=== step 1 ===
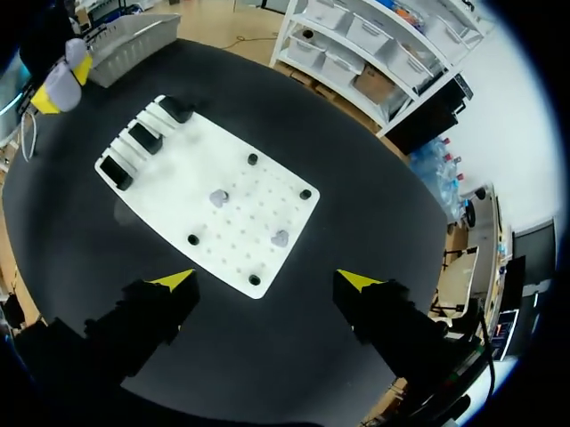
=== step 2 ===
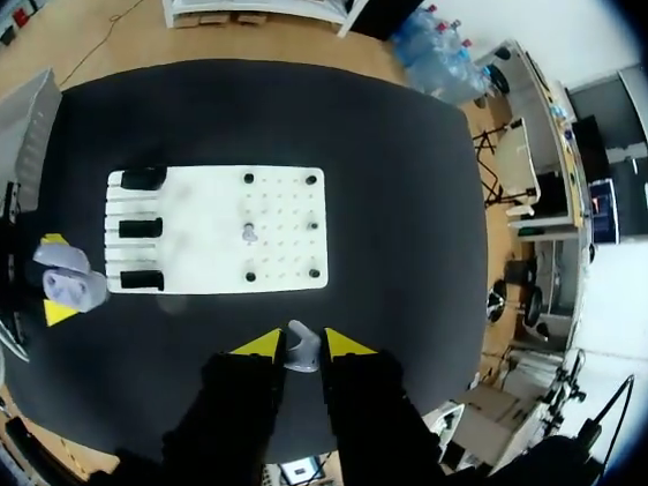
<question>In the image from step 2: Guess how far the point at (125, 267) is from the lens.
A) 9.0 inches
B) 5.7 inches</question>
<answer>A) 9.0 inches</answer>
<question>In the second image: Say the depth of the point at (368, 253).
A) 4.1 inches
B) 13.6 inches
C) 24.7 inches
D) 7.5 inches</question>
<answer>B) 13.6 inches</answer>
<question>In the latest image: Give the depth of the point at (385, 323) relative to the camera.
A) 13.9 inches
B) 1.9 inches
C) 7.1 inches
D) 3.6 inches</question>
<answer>A) 13.9 inches</answer>
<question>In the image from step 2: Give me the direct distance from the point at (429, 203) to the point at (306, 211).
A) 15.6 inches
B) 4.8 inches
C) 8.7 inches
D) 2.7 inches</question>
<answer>C) 8.7 inches</answer>
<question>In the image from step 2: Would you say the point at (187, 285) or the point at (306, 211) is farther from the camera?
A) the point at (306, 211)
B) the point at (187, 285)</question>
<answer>A) the point at (306, 211)</answer>
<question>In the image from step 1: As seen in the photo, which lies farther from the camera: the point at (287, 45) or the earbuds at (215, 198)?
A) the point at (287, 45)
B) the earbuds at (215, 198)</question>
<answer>A) the point at (287, 45)</answer>
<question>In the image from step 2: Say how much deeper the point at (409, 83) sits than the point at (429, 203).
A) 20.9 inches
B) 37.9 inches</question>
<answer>B) 37.9 inches</answer>
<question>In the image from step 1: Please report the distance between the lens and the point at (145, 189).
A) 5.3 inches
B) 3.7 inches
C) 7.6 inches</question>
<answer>C) 7.6 inches</answer>
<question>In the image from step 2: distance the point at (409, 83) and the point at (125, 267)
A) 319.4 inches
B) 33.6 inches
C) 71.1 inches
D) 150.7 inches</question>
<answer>C) 71.1 inches</answer>
